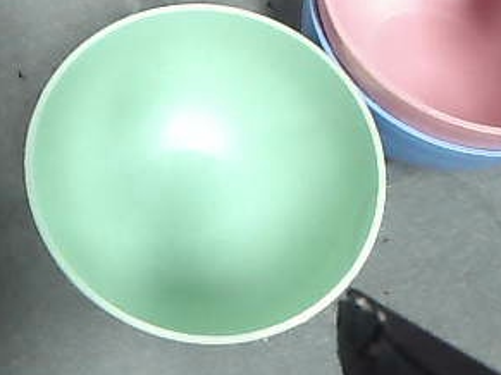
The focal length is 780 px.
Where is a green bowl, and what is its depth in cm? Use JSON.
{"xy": [207, 169], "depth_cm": 39.2}
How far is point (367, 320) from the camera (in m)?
0.12
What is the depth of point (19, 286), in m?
0.37
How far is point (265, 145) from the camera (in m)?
0.38
